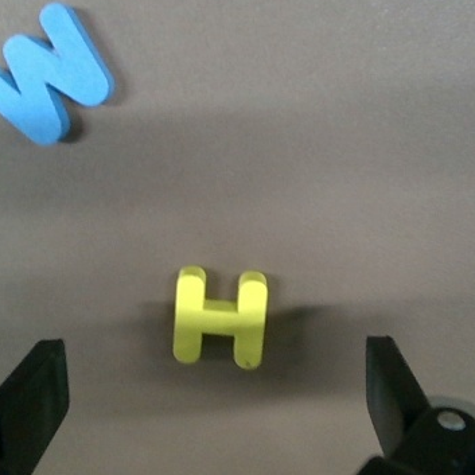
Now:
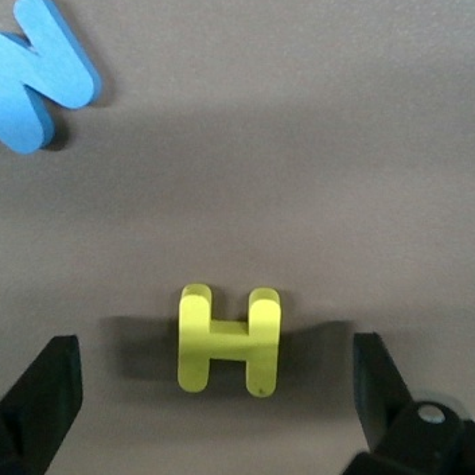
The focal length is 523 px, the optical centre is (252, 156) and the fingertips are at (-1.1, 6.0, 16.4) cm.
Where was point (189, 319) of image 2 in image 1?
[185, 298]
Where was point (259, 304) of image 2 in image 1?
[247, 286]
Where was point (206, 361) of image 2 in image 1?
[199, 335]
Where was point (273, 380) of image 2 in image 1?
[259, 354]
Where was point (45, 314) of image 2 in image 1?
[52, 294]
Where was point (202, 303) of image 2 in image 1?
[197, 283]
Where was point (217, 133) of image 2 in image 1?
[216, 132]
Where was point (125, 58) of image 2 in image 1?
[136, 63]
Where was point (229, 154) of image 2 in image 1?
[226, 151]
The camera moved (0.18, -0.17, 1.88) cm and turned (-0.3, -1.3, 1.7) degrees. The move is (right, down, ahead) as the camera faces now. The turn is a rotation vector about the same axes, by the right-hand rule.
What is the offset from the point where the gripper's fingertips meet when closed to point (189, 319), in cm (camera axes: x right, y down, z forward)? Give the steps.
Same point in image 1: (185, 298)
Lens distortion: small
Corrected for the turn = (185, 298) rotated by (0.3, 1.3, -1.7) degrees = (201, 296)
Parallax in y = 296 - 319 = -23 px
Pixels from centre = 296 - 156 = 140 px
Depth = (focal length * move down - pixels from centre * move ahead) / parallax = (523 * (-0.17) - 140 * 1.88) / (-23) = (-88.91 - 263.2) / (-23) = -352.11 / (-23) = 15.3 cm
Right of the camera = (x - centre x) * depth / focal length = (189 - 252) * 15.3 / 523 = -1.8 cm
Down from the camera = (y - centre y) * depth / focal length = (319 - 156) * 15.3 / 523 = 4.8 cm
From the fingertips = (right, down, depth) - fingertips = (-1.8, 4.8, 15.3) - (-1.1, 6.0, 16.4) = (-0.7, -1.2, -1.1) cm
Between the fingers? maybe
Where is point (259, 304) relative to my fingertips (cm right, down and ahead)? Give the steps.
Same point in image 1: (247, 286)
Lens distortion: small
Corrected for the turn = (247, 286) rotated by (0.3, 1.3, -1.7) degrees = (263, 283)
Parallax in y = 283 - 304 = -21 px
Pixels from centre = 283 - 156 = 127 px
Depth = (focal length * move down - pixels from centre * move ahead) / parallax = (523 * (-0.17) - 127 * 1.88) / (-21) = (-88.91 - 238.76) / (-21) = -327.67 / (-21) = 15.6 cm
Right of the camera = (x - centre x) * depth / focal length = (259 - 252) * 15.6 / 523 = 0.2 cm
Down from the camera = (y - centre y) * depth / focal length = (304 - 156) * 15.6 / 523 = 4.4 cm
From the fingertips = (right, down, depth) - fingertips = (0.2, 4.4, 15.6) - (-1.1, 6.0, 16.4) = (1.3, -1.6, -0.8) cm
Between the fingers? maybe
